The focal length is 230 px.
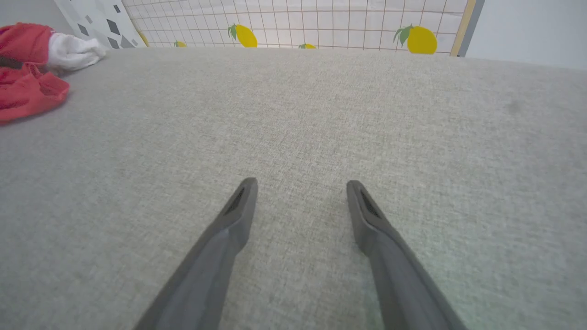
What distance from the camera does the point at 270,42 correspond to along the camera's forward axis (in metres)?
0.810

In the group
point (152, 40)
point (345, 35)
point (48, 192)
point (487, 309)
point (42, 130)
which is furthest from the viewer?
point (152, 40)

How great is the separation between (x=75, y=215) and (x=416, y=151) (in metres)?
0.193

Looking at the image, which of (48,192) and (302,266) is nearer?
(302,266)

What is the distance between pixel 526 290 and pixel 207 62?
310mm

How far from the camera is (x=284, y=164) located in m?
0.128

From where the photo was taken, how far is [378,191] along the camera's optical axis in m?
0.109

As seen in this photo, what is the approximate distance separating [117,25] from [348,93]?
134.7cm

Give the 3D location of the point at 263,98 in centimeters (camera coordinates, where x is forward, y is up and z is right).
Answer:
(18.4, 5.3, -2.4)

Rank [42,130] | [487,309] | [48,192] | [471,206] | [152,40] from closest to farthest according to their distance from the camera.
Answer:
[487,309], [471,206], [48,192], [42,130], [152,40]

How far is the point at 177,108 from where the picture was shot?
186 millimetres

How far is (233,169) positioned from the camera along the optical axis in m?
0.130

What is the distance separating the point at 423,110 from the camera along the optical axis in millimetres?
150

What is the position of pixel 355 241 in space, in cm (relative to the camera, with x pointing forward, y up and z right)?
(8.7, -3.1, 2.4)

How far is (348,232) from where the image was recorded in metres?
0.096

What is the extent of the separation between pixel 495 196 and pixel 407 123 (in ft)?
0.204

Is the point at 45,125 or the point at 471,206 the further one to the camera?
the point at 45,125

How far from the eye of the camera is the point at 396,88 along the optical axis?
176mm

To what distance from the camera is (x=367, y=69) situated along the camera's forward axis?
0.684 feet

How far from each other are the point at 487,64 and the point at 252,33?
0.787m

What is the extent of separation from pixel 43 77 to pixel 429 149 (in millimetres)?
362

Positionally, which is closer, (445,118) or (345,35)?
(445,118)

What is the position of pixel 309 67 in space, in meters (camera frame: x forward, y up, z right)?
(0.221, 0.093, 0.016)
